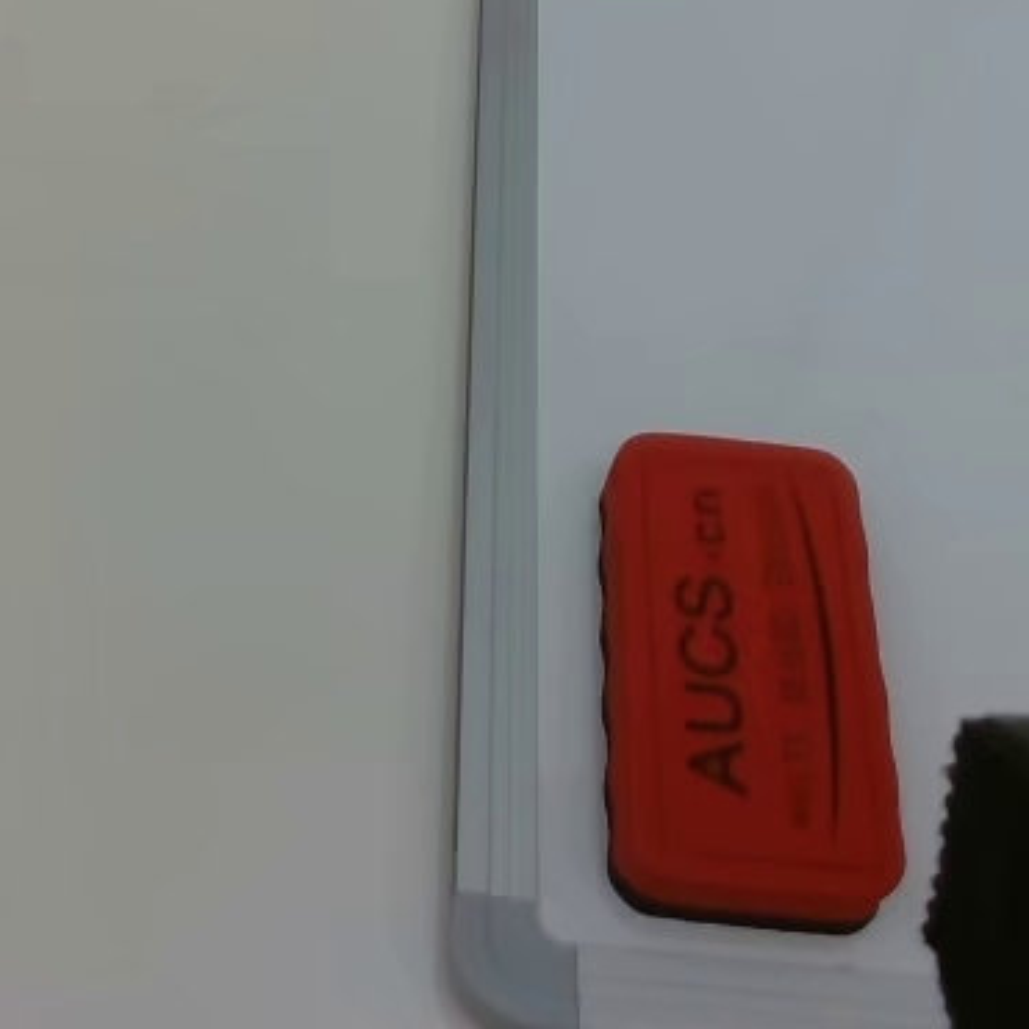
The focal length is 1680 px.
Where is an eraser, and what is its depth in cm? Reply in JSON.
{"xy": [753, 766], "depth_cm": 32.3}
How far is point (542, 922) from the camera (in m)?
0.318
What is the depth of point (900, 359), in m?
0.412
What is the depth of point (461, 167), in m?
0.444
